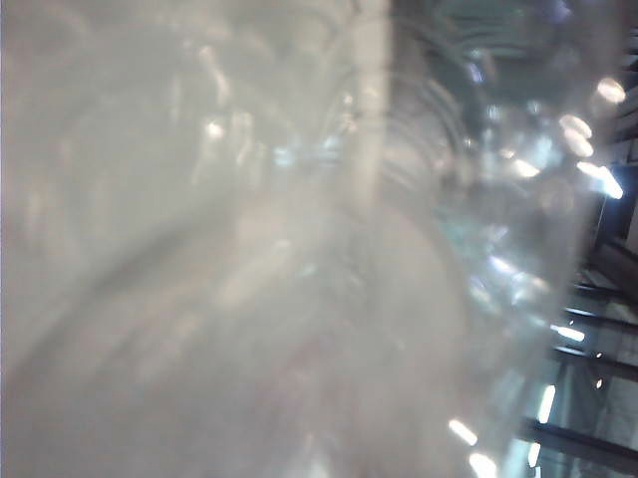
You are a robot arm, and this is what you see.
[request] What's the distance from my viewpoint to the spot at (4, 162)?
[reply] ~15.1 cm
